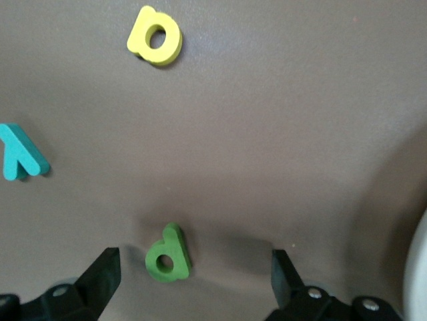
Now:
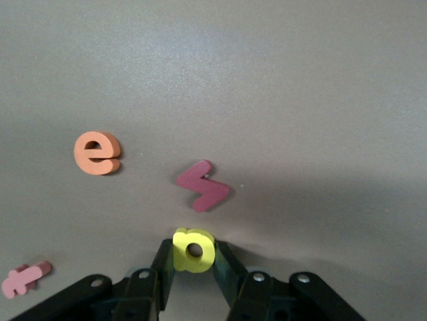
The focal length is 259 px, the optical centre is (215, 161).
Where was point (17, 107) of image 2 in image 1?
out of view
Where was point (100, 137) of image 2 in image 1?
out of view
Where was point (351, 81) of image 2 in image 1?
out of view
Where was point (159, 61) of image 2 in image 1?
out of view
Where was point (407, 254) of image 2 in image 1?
[363, 74]
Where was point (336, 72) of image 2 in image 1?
out of view
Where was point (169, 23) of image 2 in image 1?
out of view
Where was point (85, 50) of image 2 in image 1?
out of view
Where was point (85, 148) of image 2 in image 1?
out of view
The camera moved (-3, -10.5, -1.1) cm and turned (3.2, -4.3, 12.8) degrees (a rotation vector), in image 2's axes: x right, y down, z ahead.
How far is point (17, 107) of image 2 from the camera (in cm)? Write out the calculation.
Same point in image 1: out of view, so can't triangulate
Estimated depth ≈ 16.3 cm
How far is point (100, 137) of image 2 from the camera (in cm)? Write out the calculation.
Same point in image 1: out of view, so can't triangulate
Estimated depth ≈ 14.9 cm
